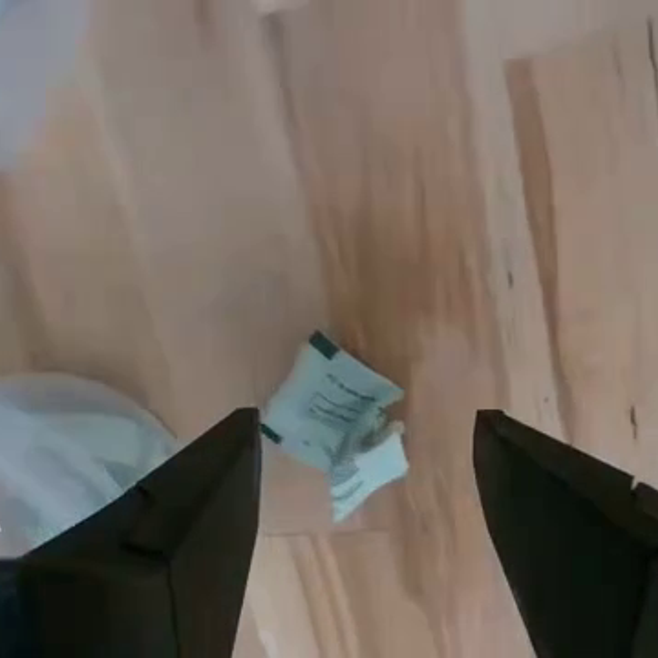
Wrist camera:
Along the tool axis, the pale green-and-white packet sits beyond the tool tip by two centimetres.
